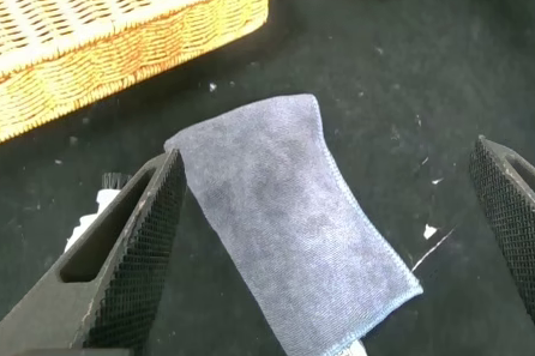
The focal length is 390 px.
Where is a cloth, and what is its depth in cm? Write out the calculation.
Pixel: (329, 278)
Edge pixels: (232, 110), (364, 335)
Apparent size = √((364 - 232)² + (335 - 110)²) = 261 px
Actual size ≈ 16.7 cm
Distance from the camera = focal length · actual size / apparent size = 390 · 16.7 / 261 = 25.0 cm
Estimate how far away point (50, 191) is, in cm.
24.3
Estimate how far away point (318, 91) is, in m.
0.32
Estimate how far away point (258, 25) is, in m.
0.33
